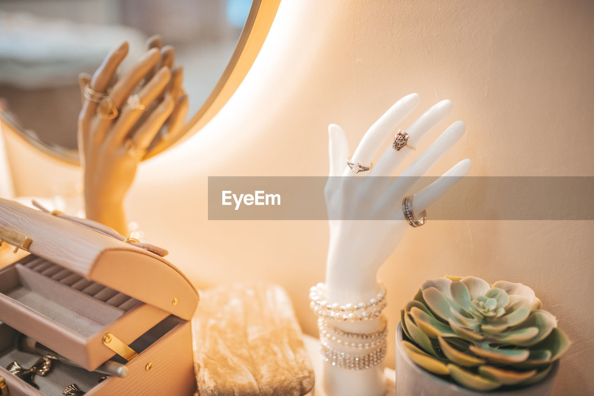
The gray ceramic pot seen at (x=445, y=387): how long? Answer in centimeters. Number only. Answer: 11.1
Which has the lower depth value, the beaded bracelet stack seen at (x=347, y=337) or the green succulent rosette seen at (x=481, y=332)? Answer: green succulent rosette
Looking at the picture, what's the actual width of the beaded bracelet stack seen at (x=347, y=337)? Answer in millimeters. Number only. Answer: 74
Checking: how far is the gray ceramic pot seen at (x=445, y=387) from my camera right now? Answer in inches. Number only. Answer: 13.0
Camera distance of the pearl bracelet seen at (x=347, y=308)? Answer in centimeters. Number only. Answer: 41.6
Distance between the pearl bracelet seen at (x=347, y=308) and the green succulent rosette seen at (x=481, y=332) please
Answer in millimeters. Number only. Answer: 114
